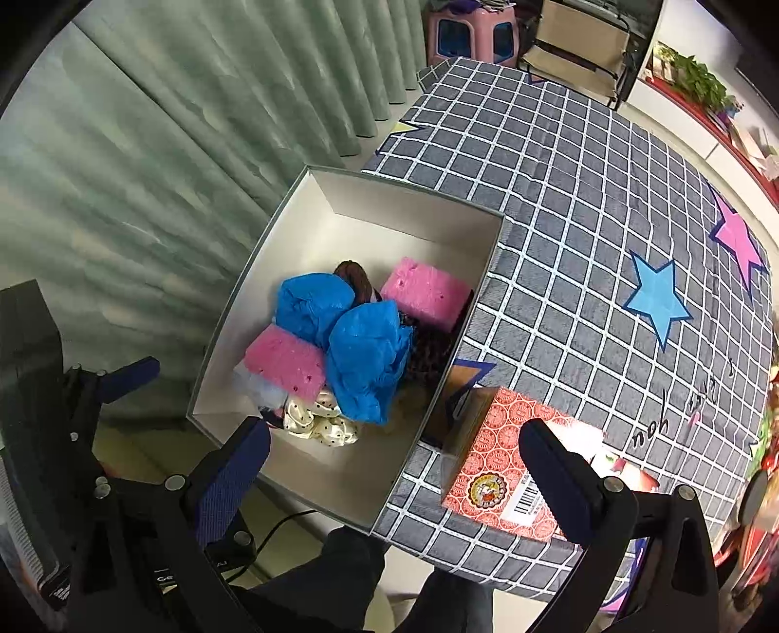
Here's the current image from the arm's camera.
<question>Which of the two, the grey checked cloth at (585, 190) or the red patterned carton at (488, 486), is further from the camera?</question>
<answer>the grey checked cloth</answer>
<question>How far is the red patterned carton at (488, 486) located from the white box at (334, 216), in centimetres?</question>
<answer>about 33.9 centimetres</answer>
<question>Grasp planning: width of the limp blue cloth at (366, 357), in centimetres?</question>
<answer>about 6.1 centimetres</answer>
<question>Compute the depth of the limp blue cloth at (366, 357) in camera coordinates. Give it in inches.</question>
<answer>about 8.5 inches</answer>
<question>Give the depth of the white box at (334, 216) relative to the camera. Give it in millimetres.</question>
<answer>about 356 millimetres</answer>
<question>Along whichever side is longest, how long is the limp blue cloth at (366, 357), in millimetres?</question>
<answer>about 91 millimetres</answer>
